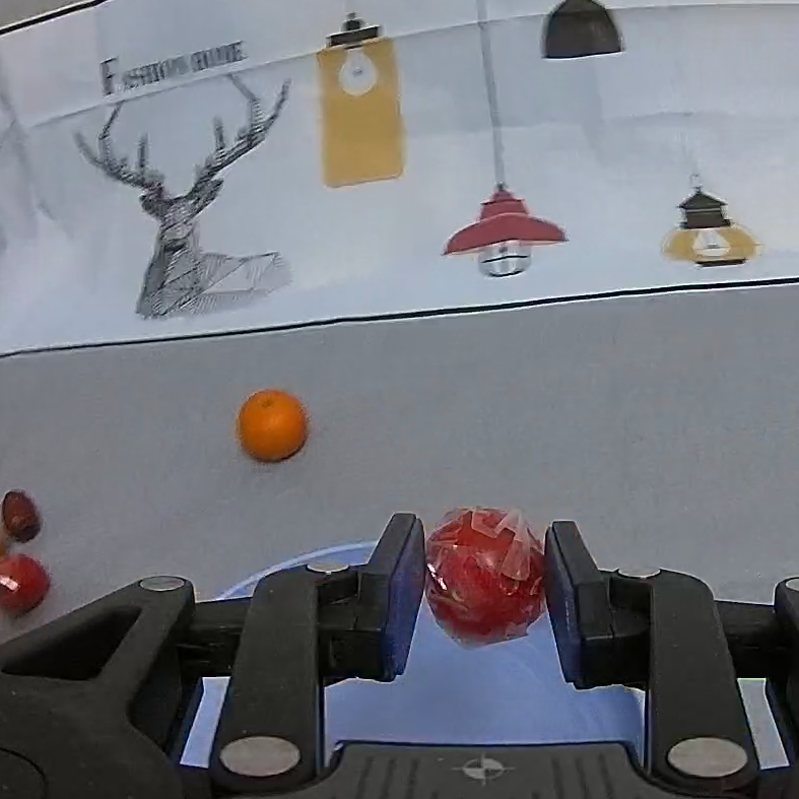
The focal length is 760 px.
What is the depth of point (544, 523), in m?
0.34
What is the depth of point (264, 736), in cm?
6.0
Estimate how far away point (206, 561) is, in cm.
34.3
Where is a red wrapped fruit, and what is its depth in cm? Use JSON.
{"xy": [485, 575], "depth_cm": 13.9}
